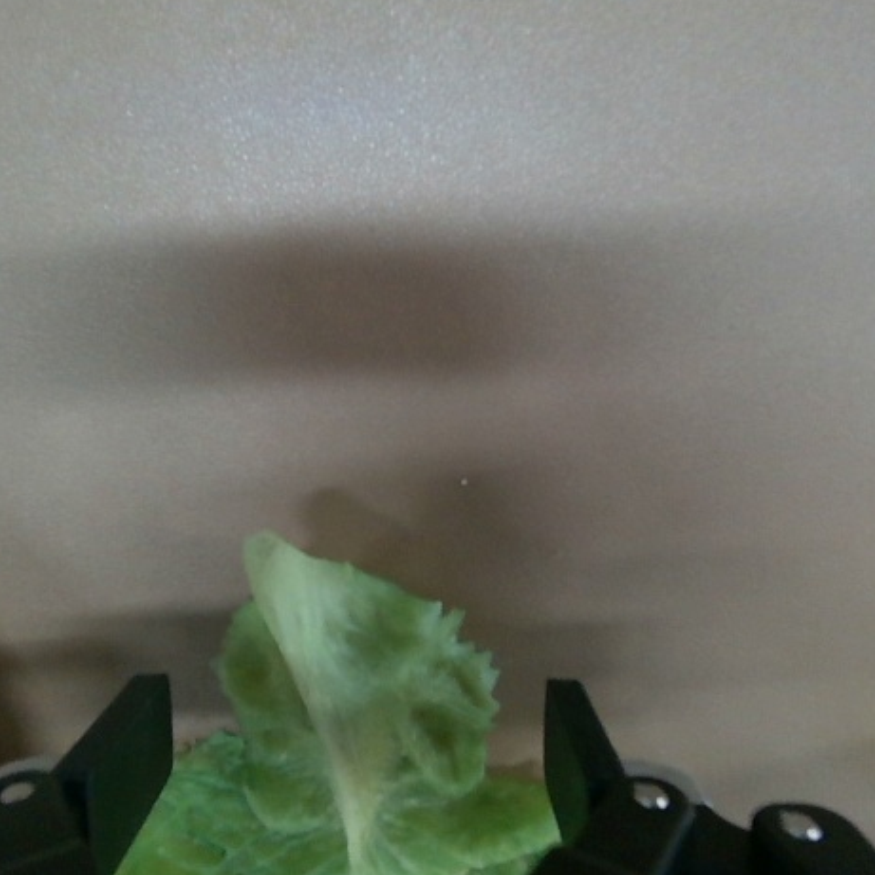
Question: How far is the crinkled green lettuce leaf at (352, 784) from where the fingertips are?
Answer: 1.6 cm away.

